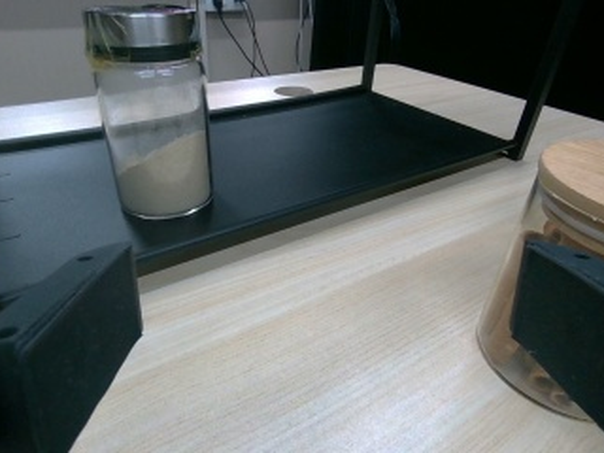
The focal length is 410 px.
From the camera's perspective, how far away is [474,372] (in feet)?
0.581

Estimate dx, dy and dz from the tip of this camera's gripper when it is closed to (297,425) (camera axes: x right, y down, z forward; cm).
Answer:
(-0.9, 6.7, 3.9)

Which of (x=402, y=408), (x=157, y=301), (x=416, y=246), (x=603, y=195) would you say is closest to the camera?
(x=603, y=195)

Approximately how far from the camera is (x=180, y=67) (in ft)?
0.700

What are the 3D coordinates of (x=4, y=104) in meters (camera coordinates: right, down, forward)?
(-1.070, -0.438, 1.438)

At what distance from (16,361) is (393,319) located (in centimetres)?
17.1

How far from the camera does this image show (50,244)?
0.230 metres

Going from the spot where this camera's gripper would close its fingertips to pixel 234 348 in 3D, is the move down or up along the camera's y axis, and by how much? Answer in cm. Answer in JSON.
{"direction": "down", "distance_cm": 4.7}

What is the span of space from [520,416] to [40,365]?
0.555ft

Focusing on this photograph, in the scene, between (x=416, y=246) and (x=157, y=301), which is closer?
(x=157, y=301)

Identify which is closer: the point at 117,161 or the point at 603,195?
the point at 603,195

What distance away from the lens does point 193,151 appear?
0.243 m

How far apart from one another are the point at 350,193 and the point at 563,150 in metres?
0.141

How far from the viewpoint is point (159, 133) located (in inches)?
8.92

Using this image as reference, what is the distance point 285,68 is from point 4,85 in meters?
1.243

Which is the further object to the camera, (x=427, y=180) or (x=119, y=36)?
(x=427, y=180)

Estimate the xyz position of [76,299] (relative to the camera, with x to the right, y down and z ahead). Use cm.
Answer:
(-3.8, 1.2, 6.9)

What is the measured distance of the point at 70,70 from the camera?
4.960 feet

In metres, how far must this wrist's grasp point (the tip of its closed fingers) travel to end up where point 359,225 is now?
0.163

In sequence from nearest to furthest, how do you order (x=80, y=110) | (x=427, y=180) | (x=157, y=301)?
1. (x=157, y=301)
2. (x=427, y=180)
3. (x=80, y=110)

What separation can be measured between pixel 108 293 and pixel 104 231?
0.185 metres

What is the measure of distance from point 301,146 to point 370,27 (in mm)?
191

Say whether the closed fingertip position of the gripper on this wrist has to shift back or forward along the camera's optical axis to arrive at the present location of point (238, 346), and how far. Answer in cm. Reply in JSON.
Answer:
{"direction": "forward", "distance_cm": 6.9}

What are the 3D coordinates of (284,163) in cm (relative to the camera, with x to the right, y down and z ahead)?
(-1.5, -5.2, 33.9)

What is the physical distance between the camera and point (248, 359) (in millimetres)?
177

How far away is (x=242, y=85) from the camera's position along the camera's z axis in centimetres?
58.9

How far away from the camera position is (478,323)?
201 mm
